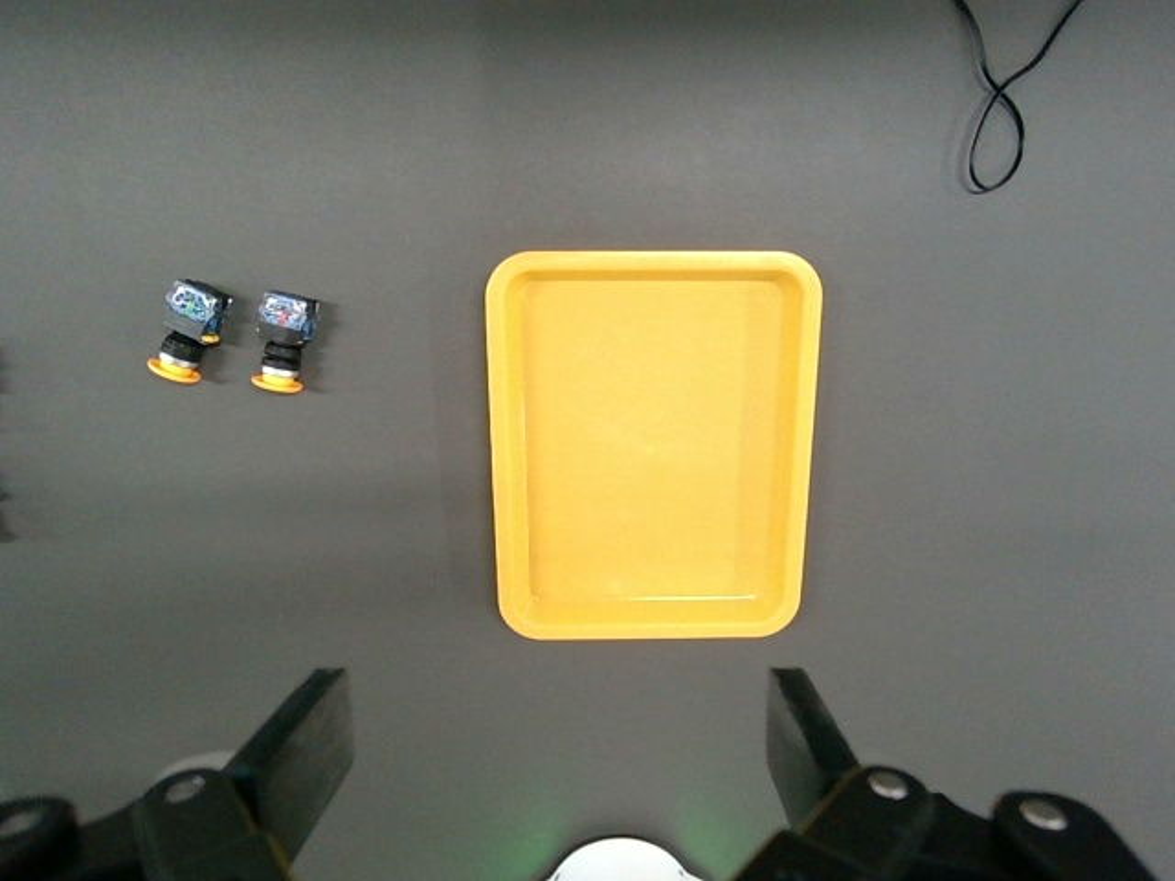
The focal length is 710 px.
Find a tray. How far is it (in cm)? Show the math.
Position in the image: (654, 371)
Endpoints: (654, 252), (654, 635)
Size in pixels = 635 - 252 = 383 px
Physical size ≈ 33.0 cm
Distance = focal length · physical size / size in pixels = 710 · 33.0 / 383 = 61.2 cm
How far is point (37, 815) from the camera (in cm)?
9.8
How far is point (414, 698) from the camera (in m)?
0.680
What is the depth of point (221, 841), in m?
0.090
